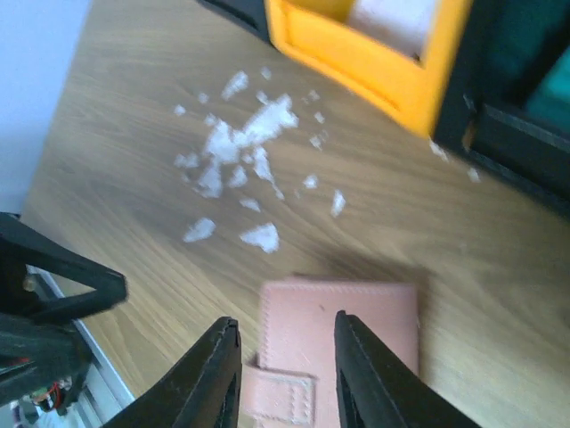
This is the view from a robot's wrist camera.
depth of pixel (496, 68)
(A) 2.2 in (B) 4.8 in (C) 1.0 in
(B) 4.8 in
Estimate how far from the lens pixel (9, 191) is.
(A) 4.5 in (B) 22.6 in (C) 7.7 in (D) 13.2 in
(B) 22.6 in
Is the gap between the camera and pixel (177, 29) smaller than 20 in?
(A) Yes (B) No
(A) Yes
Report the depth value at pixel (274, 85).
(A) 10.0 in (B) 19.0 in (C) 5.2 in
(A) 10.0 in
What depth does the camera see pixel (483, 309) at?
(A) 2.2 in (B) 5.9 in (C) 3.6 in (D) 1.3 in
(B) 5.9 in
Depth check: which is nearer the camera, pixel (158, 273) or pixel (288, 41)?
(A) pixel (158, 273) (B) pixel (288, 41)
(B) pixel (288, 41)
